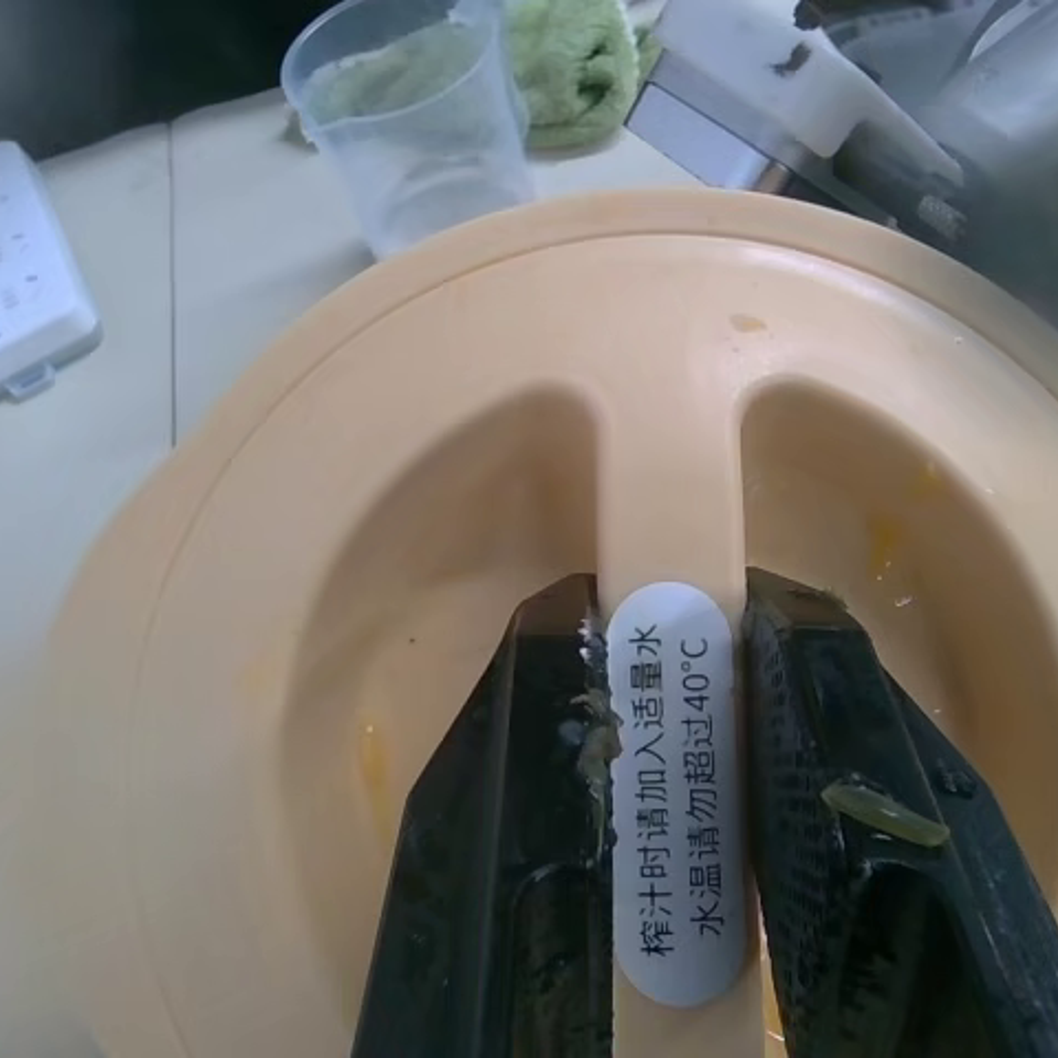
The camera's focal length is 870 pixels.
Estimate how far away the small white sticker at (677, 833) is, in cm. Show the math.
Physical size ≈ 3.9 cm
Edge pixels: (671, 582), (682, 1005)
Size in the image = sqrt((682 - 671)^2 + (1005 - 582)^2) = 423 px
Distance = focal length * physical size / size in the image = 870 * 3.9 / 423 = 8.0 cm
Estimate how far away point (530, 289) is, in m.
0.109
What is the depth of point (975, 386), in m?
0.105
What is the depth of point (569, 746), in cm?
6.6
